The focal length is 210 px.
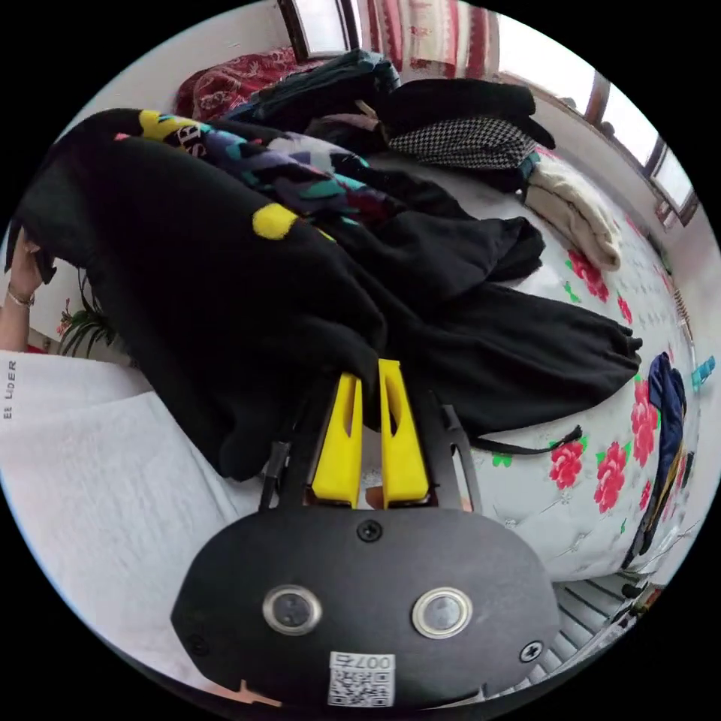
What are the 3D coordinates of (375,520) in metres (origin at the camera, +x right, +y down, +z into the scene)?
(0.003, 0.040, 0.047)

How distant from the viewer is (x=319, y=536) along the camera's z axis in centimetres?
4.3

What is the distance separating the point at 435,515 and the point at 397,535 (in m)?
0.01

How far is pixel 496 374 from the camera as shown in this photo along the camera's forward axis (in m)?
0.23

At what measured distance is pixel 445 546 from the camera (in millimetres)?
39

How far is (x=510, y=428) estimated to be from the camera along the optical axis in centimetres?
22.3

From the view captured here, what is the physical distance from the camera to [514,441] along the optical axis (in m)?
0.23

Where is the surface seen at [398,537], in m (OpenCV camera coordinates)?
(0.009, 0.042, 0.042)

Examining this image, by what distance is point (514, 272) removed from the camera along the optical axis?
0.28 meters

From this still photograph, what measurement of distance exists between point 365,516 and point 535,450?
0.984 ft

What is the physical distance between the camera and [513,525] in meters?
0.19

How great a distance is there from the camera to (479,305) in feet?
0.83

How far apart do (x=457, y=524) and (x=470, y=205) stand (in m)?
0.52

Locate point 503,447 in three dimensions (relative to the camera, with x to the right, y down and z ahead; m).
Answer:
(0.181, 0.102, 0.223)

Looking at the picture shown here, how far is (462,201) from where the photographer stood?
1.097 ft
